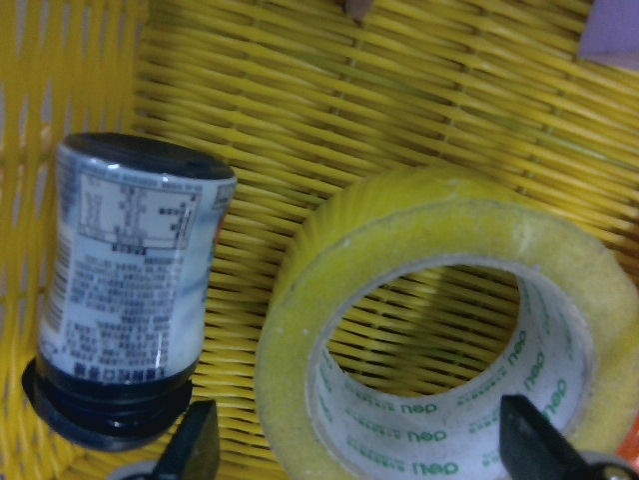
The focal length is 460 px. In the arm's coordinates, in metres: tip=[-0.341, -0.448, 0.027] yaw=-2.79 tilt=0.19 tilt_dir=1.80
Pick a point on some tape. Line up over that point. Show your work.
Tape: pixel (400, 222)
Going straight down, the gripper lands at: (355, 399)
Error right in the picture ~ 0.010 m
Error up in the picture ~ 0.074 m
Picture right, in the arm's axes = (cos(yaw), sin(yaw)) = (cos(-2.79), sin(-2.79)) = (-0.939, -0.344)
Picture up, in the arm's axes = (-sin(yaw), cos(yaw)) = (0.344, -0.939)
Move = error right * picture right + error up * picture up = 0.010 * (-0.939, -0.344) + 0.074 * (0.344, -0.939) = (0.016, -0.073) m
New position = tip + move = (-0.341, -0.448) + (0.016, -0.073) = (-0.325, -0.521) m
Distance to move = sqrt(0.016**2 + (-0.073)**2) = 0.075 m
Lined up to begin with (within 0.02 m)? 0.075 >= 0.02, so no
